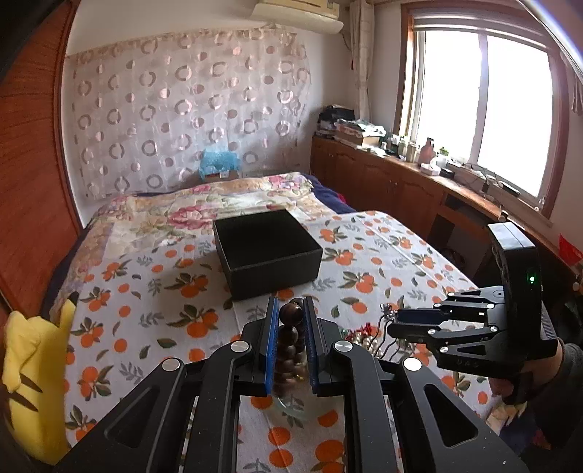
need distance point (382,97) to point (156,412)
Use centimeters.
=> Approx. 238.6 cm
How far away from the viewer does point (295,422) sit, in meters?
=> Approx. 0.166 m
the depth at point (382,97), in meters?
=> Approx. 1.662 m
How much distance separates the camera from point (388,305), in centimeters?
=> Approx. 29.3 cm
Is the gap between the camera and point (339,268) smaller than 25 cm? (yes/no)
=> No
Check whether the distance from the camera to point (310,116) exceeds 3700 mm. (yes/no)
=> No
